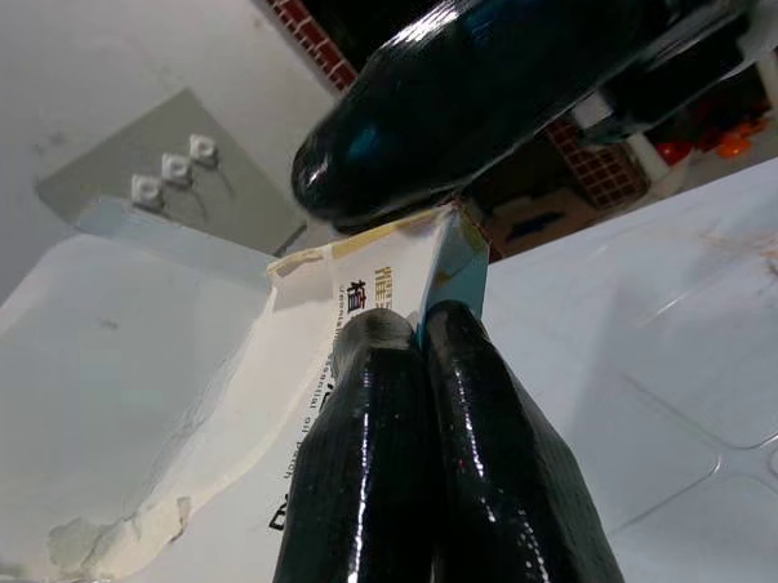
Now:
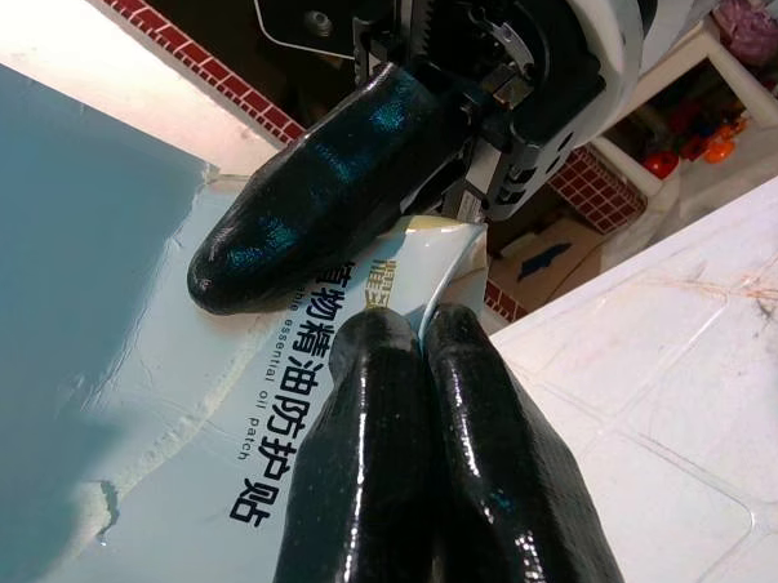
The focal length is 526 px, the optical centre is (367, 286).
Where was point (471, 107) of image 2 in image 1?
moved
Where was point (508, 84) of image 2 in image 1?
out of view
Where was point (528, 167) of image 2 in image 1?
moved
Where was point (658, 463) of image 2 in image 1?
[631, 401]
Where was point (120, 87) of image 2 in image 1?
out of view
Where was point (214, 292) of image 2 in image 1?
moved
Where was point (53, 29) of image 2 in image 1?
out of view
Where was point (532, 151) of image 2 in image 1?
moved
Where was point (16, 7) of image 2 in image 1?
out of view
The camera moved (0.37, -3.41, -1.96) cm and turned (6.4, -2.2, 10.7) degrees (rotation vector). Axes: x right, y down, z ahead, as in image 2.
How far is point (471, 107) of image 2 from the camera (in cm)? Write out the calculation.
Match in image 1: it moved, so can't triangulate
Depth by eye ≈ 12.0 cm
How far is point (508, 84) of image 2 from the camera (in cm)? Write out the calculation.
Match in image 1: out of view, so can't triangulate
Depth by eye ≈ 12.9 cm
